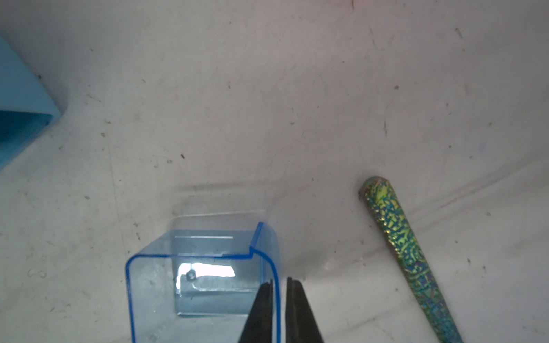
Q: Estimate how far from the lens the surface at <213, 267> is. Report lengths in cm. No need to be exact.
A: around 12 cm
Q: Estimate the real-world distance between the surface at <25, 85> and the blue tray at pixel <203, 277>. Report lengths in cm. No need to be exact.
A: around 11 cm
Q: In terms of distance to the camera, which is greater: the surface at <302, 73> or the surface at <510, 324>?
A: the surface at <510, 324>
